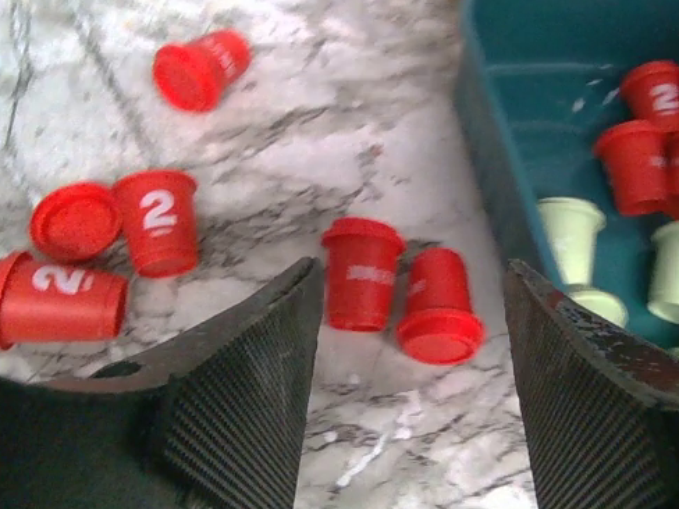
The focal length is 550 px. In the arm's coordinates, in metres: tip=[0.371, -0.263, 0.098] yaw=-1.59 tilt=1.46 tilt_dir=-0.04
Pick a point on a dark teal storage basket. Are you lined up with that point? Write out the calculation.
Dark teal storage basket: pixel (555, 36)
Where the gripper would land if it went straight down: (360, 370)
Error right in the picture ≈ 0.102 m
Error up in the picture ≈ 0.196 m
Picture right, in the arm's axes = (cos(yaw), sin(yaw)) = (cos(-1.59), sin(-1.59)) = (-0.019, -1.000)
Picture up, in the arm's axes = (-sin(yaw), cos(yaw)) = (1.000, -0.019)
Move = error right * picture right + error up * picture up = 0.102 * (-0.019, -1.000) + 0.196 * (1.000, -0.019) = (0.194, -0.106) m
Target = tip + move = (0.371, -0.263) + (0.194, -0.106) = (0.565, -0.369) m
Distance to move = sqrt(0.194^2 + (-0.106)^2) = 0.221 m
Lined up (within 0.02 m)? 0.221 >= 0.02, so no
